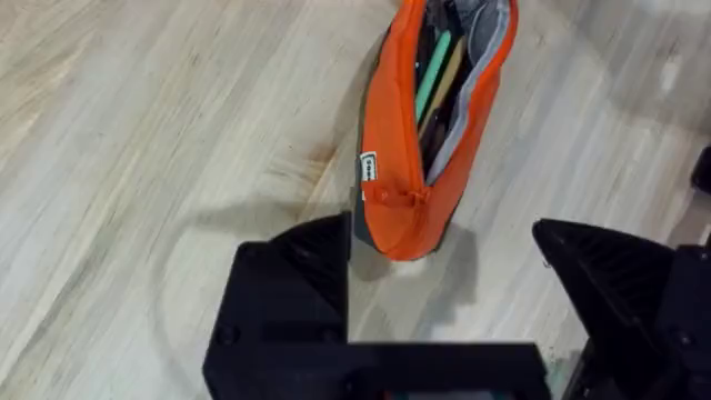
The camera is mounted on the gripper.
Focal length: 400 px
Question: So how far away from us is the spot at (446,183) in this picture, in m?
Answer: about 0.287 meters

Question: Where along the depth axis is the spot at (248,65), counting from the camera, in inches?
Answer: about 14.2 inches

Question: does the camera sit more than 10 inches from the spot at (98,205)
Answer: yep

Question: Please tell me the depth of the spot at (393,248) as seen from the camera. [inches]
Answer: about 12.2 inches

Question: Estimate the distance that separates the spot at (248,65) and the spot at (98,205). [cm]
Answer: about 17.3 centimeters

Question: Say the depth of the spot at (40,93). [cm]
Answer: about 33.8 centimeters

